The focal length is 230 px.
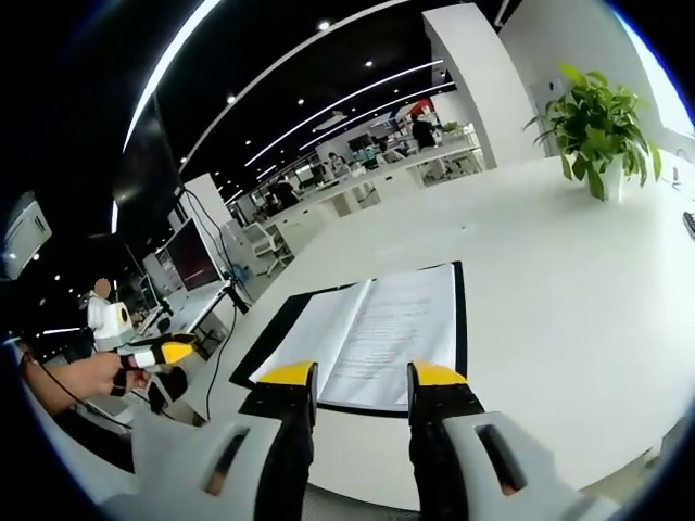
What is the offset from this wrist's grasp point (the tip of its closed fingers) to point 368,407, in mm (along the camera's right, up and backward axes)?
(11, -123, -131)

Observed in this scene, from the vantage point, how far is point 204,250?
59.4 cm

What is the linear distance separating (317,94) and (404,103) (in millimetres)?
2876

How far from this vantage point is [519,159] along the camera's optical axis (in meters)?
1.990

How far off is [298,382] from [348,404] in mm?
229

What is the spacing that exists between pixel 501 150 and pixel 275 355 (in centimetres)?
286.9

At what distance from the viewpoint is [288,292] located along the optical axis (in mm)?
709

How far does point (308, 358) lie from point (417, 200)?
806 mm

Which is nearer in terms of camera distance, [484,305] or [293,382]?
[293,382]

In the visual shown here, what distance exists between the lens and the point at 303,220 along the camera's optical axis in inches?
109.94

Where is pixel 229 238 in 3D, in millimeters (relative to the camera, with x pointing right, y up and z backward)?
(-2189, 467, -3493)

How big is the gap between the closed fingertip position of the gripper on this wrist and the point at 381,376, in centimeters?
18.1

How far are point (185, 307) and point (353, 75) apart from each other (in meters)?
4.829

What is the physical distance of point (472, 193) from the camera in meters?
0.736

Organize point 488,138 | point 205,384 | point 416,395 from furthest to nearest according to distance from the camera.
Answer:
point 488,138 → point 205,384 → point 416,395

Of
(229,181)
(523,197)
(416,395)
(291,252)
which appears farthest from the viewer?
(229,181)

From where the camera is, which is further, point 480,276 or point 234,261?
point 234,261

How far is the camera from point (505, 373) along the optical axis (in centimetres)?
20.7

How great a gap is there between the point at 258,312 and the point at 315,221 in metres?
2.199

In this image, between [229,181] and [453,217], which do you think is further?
[229,181]

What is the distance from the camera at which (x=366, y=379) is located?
28.9 centimetres

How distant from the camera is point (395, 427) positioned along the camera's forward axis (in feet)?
0.715

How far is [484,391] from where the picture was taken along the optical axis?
0.204 metres

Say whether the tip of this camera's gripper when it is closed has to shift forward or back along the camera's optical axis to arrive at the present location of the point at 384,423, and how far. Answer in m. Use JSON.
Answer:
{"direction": "forward", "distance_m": 0.102}

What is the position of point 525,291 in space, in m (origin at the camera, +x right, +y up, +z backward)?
(0.264, -0.041, -0.289)

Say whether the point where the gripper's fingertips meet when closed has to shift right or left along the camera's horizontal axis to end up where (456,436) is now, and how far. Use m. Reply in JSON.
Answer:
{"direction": "right", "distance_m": 0.026}

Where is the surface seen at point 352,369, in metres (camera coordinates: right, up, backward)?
(-0.007, -0.154, -0.315)
